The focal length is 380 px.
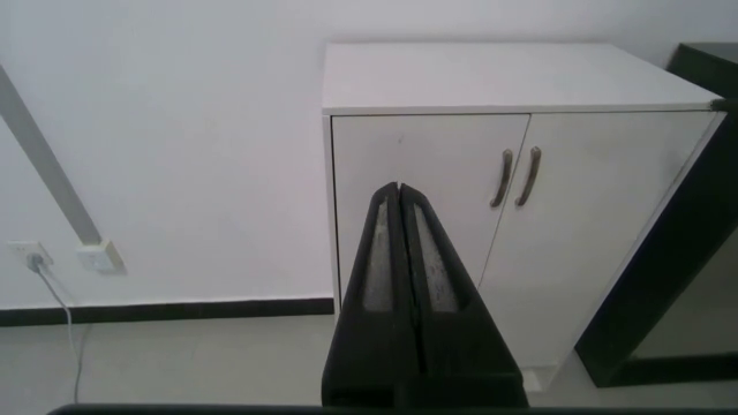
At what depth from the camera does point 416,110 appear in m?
0.44

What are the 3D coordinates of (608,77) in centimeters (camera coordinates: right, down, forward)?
(34.6, -19.3, 53.7)

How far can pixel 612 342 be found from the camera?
0.88 metres

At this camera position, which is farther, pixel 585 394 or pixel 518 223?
pixel 585 394

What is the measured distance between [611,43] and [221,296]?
3.582ft

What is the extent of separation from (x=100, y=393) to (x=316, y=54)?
3.254 feet

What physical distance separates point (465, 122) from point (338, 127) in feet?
0.51

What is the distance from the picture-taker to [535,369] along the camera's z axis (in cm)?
94.9

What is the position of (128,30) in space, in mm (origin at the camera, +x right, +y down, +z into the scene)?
(-397, -303, 624)

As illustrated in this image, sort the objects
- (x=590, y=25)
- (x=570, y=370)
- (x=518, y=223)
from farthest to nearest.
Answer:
(x=570, y=370) > (x=590, y=25) > (x=518, y=223)

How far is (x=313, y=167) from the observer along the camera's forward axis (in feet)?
2.67

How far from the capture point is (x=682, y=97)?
0.49 metres

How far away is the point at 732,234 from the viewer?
2.007 feet

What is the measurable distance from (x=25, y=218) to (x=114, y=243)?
182 mm

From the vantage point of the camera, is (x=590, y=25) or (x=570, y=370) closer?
(x=590, y=25)

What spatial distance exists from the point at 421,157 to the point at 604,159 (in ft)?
0.85

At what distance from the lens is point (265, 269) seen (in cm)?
100.5

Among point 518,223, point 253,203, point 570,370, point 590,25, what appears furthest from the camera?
point 570,370

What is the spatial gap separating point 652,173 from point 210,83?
73.5cm

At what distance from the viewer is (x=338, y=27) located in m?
0.65

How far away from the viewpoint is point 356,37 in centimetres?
65.7

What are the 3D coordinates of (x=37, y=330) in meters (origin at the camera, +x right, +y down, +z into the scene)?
(-0.939, 0.336, 1.070)
